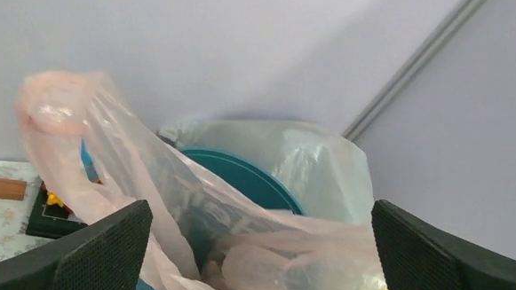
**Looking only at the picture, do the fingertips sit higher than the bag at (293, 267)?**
Yes.

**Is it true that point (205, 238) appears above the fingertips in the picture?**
No.

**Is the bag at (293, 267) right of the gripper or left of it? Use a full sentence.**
To bring the tool in line with the bag at (293, 267), nudge it right.

